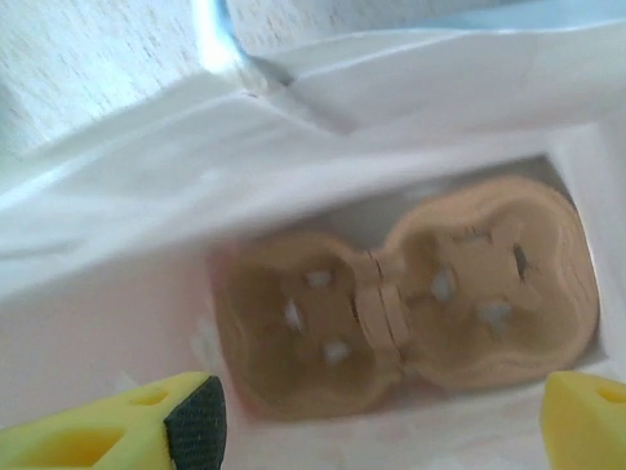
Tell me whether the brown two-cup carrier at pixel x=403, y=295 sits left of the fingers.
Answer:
no
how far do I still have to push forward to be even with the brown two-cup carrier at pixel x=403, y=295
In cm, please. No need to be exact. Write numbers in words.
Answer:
sixteen centimetres
